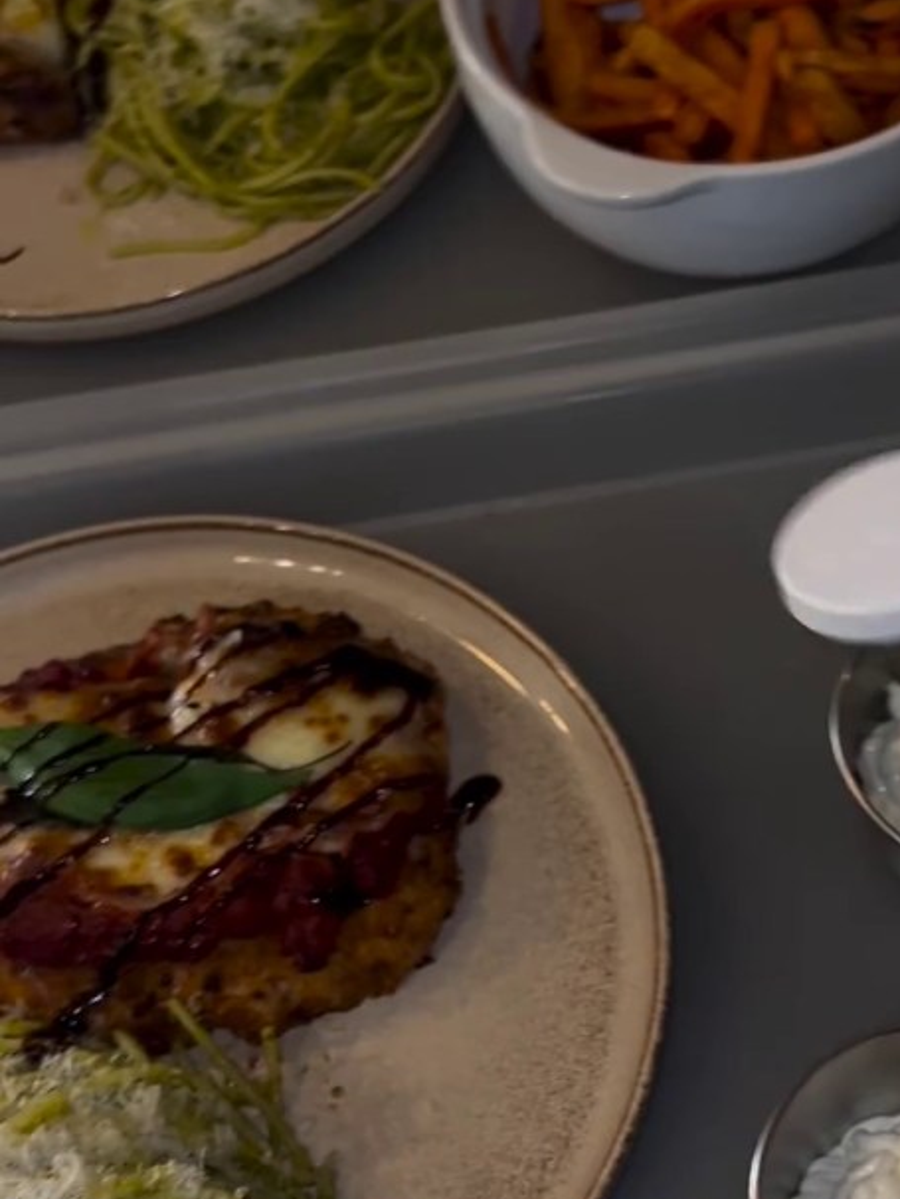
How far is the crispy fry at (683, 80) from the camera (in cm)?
67.9
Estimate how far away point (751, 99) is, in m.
0.675
